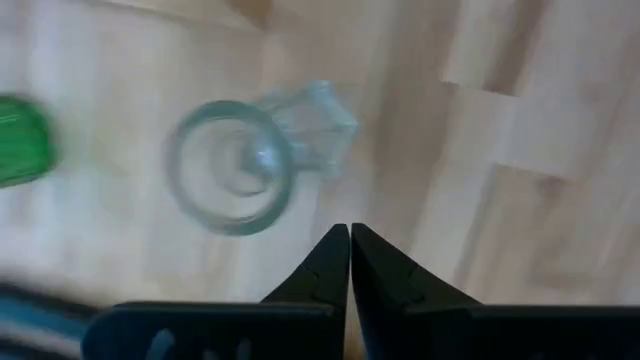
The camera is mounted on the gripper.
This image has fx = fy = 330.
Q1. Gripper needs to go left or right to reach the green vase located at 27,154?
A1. Left.

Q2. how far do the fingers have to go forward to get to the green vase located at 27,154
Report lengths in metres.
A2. 0.112 m.

